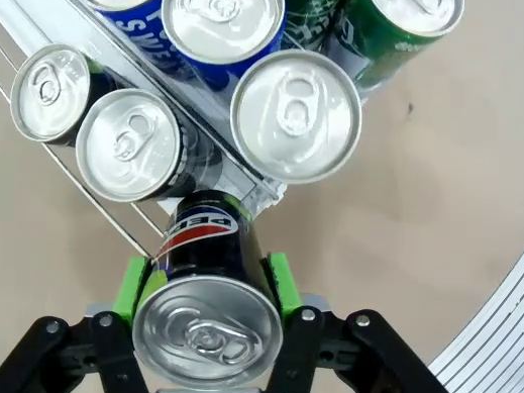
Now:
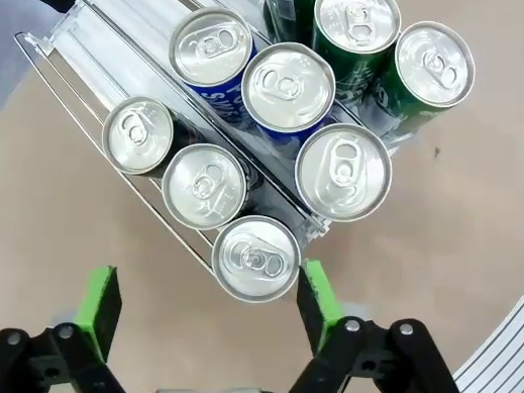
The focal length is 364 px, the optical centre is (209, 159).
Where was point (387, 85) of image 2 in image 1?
[352, 14]
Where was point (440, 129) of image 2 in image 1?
[414, 82]
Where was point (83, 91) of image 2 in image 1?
[10, 47]
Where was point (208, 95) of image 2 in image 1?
[124, 24]
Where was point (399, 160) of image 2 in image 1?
[368, 115]
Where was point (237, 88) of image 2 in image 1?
[160, 13]
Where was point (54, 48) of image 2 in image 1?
out of view
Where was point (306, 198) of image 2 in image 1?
[246, 152]
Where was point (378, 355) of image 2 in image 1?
on the gripper
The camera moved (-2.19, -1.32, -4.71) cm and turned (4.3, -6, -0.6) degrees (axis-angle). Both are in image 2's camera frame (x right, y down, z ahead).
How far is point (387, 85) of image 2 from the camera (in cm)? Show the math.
Same point in image 1: (352, 14)
Lens distortion: too large to triangulate
Depth by eye: about 20.2 cm
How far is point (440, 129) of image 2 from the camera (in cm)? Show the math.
Same point in image 1: (414, 82)
Lens distortion: too large to triangulate
Depth by eye: about 29.6 cm
